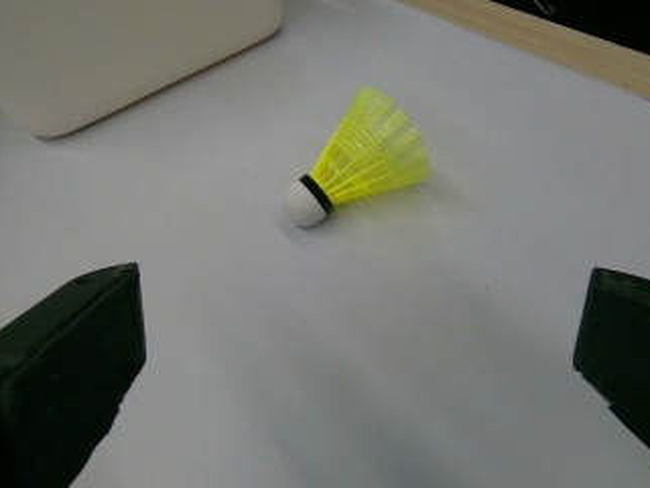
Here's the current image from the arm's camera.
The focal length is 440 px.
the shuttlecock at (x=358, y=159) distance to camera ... 24 cm.
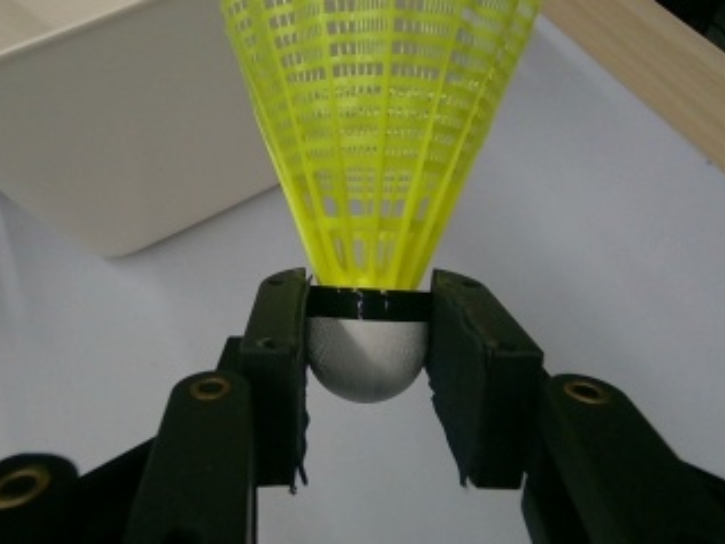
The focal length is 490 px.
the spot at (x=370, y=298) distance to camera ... 9 cm.
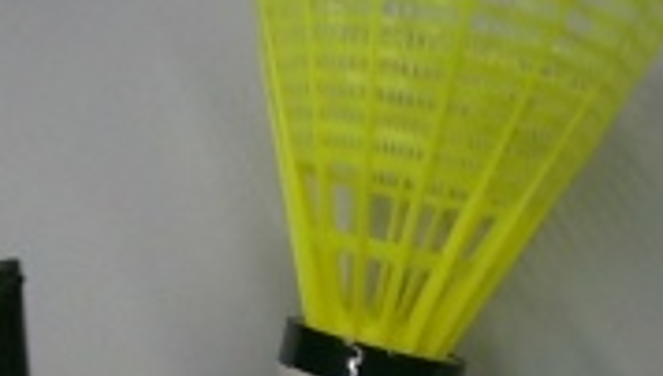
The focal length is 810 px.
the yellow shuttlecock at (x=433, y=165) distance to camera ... 10 cm.
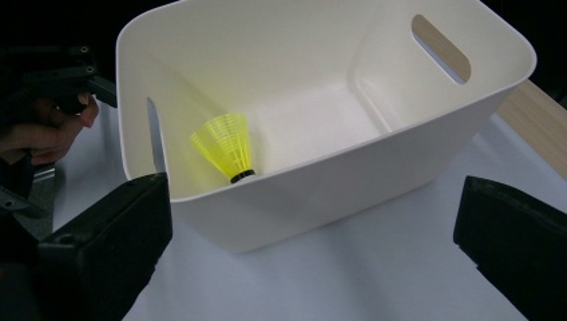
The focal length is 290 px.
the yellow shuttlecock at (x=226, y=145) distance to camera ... 29 cm.
